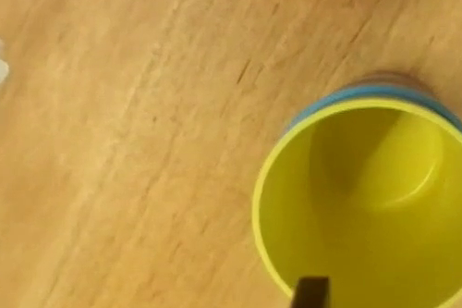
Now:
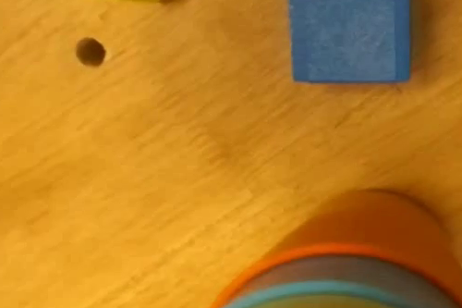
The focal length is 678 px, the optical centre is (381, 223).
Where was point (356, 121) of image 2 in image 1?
out of view
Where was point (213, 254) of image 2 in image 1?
[205, 0]
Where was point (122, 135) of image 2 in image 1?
out of view
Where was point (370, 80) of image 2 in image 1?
out of view
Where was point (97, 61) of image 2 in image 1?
out of view
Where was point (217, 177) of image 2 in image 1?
out of view
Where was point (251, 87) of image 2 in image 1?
out of view
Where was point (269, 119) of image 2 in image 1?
out of view
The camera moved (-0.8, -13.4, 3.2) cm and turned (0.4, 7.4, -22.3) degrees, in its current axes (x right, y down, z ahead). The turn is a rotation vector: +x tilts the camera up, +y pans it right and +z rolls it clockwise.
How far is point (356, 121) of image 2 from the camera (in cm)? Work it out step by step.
Same point in image 1: out of view, so can't triangulate
Depth ≈ 22.9 cm
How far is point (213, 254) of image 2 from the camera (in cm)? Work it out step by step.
Same point in image 1: (205, 0)
Lens distortion: small
Without the rotation = (205, 0) rotated by (-0.4, -7.4, 22.3) degrees = (213, -71)
Parallax in y = -71 − 254 = -325 px
Pixels from centre = -71 − 223 = -294 px
Depth = (focal length × move down − pixels from centre × move ahead) ÷ parallax = (678 × (-13.4) − (-294) × 3.2) ÷ (-325) = (-9085.2 − (-940.8)) ÷ (-325) = -8144.4 ÷ (-325) = 25.1 cm
